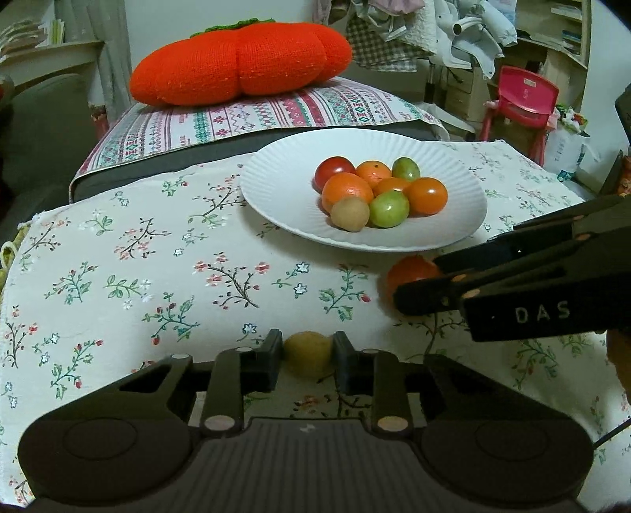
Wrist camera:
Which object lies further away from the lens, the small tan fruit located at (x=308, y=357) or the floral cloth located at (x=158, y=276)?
the floral cloth
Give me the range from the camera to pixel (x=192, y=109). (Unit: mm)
348 mm
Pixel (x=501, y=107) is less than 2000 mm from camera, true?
yes
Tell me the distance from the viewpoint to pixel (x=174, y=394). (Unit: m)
0.071 m
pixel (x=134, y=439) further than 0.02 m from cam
yes
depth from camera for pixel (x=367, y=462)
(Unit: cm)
4.9 cm
